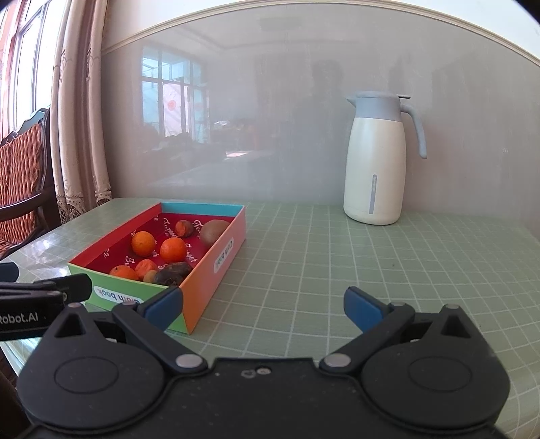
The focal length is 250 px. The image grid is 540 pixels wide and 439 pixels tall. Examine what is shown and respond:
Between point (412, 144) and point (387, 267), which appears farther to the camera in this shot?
point (412, 144)

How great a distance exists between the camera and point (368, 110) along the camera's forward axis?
40.8 cm

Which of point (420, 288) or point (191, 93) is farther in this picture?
point (191, 93)

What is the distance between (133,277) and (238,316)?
131 mm

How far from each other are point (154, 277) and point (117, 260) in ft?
0.37

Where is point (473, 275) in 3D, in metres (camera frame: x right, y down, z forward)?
(0.317, 0.070, 0.279)

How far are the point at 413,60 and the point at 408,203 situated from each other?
1.169 ft

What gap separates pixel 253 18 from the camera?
46.7 centimetres

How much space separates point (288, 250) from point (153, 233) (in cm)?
23.6

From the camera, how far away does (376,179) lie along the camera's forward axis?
0.43 m

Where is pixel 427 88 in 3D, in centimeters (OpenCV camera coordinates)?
(38.5, -33.2, 43.1)

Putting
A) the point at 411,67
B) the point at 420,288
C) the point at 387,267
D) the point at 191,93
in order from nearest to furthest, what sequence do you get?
the point at 420,288
the point at 387,267
the point at 411,67
the point at 191,93

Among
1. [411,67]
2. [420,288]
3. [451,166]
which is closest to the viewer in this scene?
[420,288]

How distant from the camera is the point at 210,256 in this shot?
265 mm

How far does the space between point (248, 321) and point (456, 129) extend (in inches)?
24.58

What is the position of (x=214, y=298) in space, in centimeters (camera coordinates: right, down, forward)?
(-5.7, 8.0, 28.0)

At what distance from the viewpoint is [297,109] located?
0.54 m

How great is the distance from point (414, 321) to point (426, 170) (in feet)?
1.86

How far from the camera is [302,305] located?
26.5cm

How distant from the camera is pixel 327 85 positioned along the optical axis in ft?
1.64

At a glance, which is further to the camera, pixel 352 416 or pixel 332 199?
pixel 332 199

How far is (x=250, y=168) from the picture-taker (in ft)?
2.03

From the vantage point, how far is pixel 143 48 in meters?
0.55
